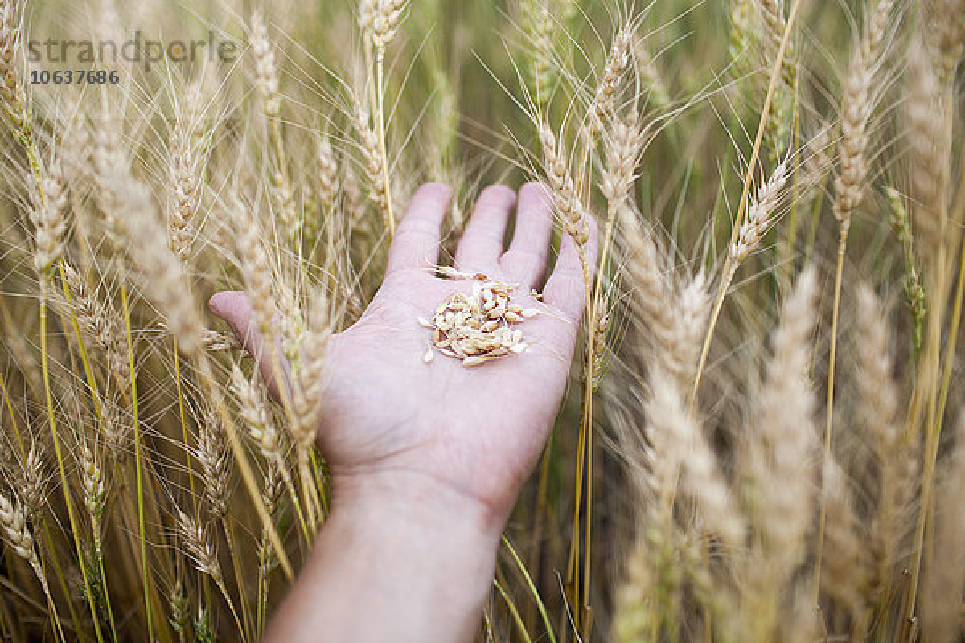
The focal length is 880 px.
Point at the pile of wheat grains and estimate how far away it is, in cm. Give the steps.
Location: (478, 322)
Edge pixels: (428, 344), (536, 309)
Span in the image = sqrt((536 - 428)^2 + (344 - 309)^2) = 114 px
Actual span ≈ 3.9 cm
Distance from the camera = focal length * actual span / span in the image = 880 * 3.9 / 114 = 30.1 cm
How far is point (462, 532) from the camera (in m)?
0.25
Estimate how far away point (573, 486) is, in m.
0.39
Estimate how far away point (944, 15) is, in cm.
24.2
